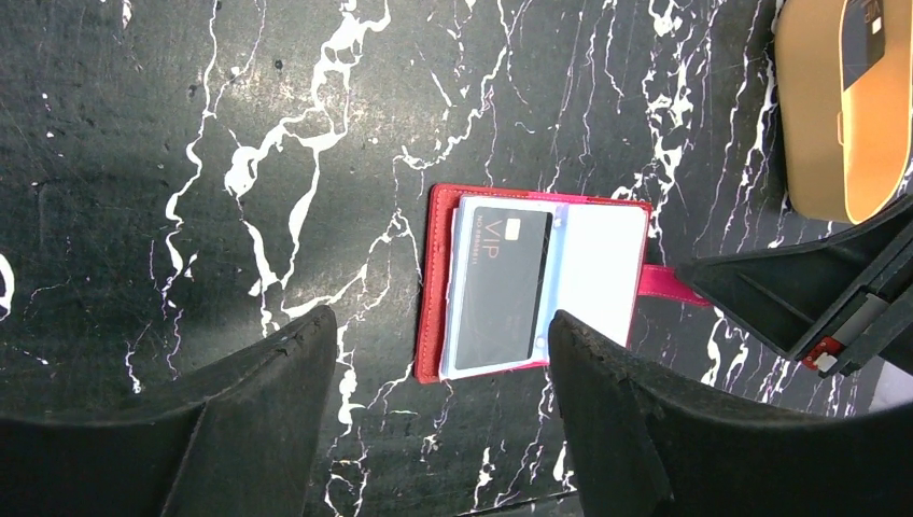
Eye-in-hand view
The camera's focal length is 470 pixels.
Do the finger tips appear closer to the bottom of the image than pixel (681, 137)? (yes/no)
yes
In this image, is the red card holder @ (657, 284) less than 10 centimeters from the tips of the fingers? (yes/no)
no
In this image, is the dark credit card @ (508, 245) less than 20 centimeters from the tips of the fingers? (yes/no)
yes
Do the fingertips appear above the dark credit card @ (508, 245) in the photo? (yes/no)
no
